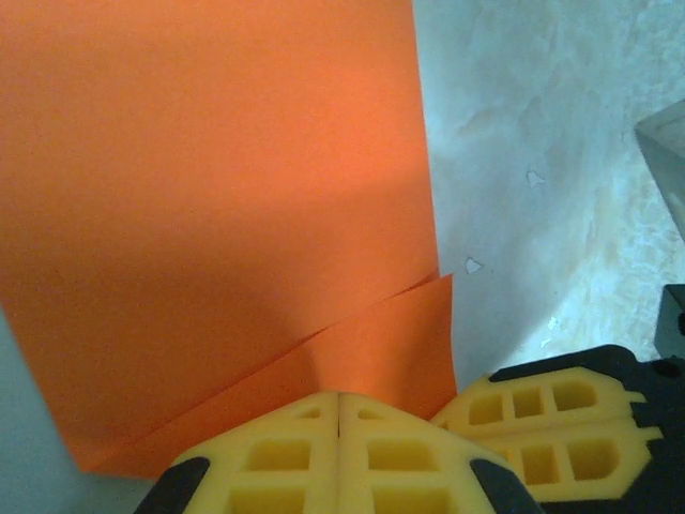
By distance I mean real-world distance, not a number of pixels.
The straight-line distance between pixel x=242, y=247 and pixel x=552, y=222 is 15.2cm.
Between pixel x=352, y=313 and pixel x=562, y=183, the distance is 13.4cm.
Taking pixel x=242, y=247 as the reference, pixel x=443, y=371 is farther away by 5.0cm.
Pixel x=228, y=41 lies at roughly 7.6cm from the camera.
